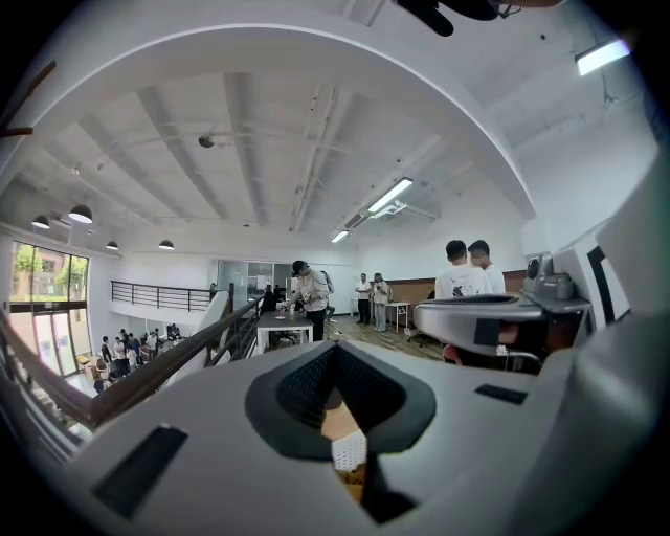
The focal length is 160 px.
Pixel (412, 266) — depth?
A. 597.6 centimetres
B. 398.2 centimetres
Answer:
B
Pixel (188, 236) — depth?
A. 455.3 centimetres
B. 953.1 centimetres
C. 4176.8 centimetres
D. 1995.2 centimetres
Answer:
A
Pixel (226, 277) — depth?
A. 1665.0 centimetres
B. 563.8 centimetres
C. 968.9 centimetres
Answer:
B
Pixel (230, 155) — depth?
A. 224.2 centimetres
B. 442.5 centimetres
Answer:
A
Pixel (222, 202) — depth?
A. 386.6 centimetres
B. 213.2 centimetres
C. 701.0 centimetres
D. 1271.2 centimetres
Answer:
A
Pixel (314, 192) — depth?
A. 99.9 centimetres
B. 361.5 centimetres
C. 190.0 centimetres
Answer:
B
